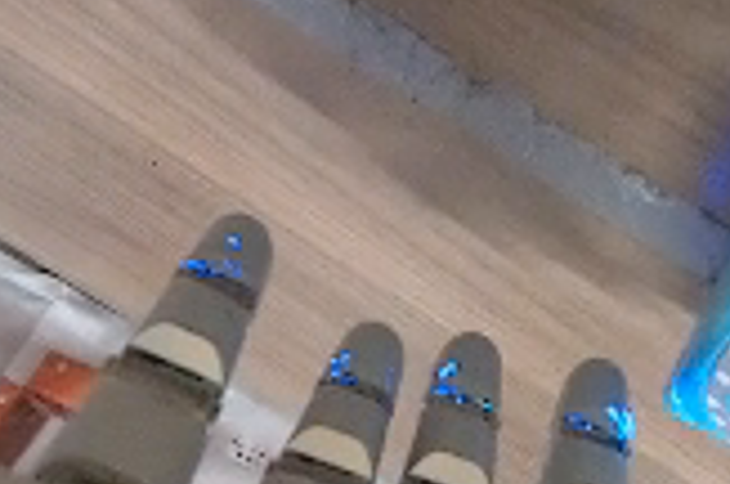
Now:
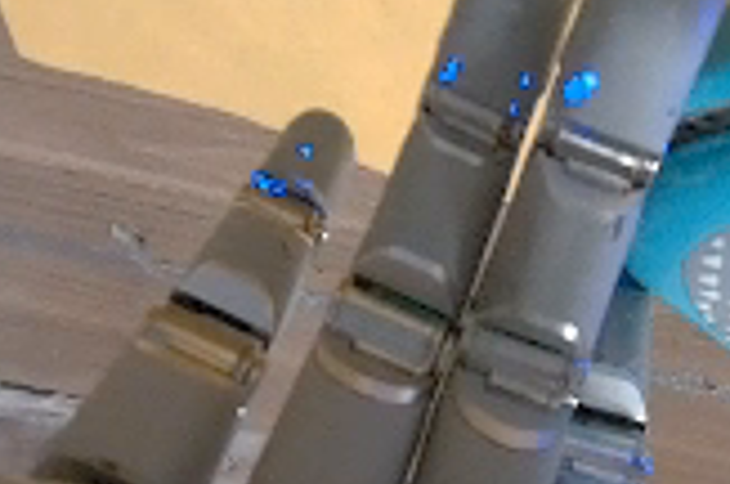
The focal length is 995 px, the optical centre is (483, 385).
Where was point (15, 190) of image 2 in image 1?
out of view
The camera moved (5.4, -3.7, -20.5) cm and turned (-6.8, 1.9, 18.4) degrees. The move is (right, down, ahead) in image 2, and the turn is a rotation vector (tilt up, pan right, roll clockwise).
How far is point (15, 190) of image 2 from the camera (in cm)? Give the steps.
In image 1: out of view, so can't triangulate
Estimated depth ≈ 35.0 cm
